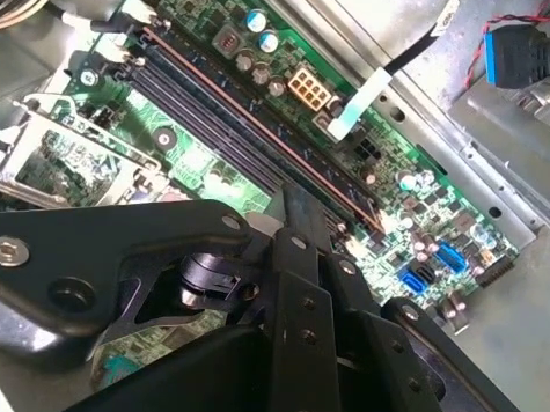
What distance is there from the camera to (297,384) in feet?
0.226

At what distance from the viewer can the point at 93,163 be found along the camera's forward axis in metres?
0.236

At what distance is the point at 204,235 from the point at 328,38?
5.78 inches

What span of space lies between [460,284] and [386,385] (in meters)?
0.212

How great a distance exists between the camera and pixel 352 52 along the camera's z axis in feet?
0.721

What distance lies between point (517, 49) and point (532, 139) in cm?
3.7

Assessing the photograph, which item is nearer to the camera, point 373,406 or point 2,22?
point 373,406

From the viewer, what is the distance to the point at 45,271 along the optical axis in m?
0.070

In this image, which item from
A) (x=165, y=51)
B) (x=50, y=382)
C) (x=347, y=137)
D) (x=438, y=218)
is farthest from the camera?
(x=438, y=218)

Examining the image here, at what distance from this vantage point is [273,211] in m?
0.152

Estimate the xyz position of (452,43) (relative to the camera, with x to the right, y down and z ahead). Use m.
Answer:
(0.086, -0.079, 0.223)

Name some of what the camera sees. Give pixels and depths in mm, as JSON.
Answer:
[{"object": "ram", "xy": [211, 80], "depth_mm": 191}]

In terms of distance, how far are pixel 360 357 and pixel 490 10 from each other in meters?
0.193

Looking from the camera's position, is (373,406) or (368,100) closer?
(373,406)

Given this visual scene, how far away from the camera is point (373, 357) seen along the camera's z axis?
0.281ft

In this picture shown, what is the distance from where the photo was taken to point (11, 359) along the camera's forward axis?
0.213 feet

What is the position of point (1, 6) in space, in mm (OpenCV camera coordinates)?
(-115, -84, 196)

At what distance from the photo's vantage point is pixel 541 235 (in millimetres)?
263
